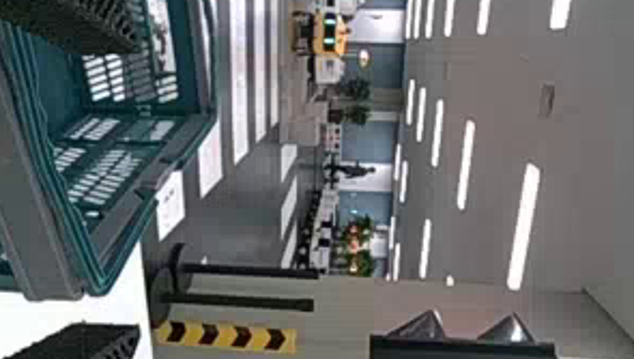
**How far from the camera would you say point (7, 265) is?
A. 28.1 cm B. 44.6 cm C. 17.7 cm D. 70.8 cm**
A.

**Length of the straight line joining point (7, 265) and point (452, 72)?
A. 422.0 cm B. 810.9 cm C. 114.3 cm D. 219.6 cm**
B.

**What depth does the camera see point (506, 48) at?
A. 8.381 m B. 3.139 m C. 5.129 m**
C.

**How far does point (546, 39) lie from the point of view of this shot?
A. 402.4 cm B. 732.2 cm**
A.

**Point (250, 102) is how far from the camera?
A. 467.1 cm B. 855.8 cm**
A.

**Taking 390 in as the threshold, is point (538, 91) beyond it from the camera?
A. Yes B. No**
B.

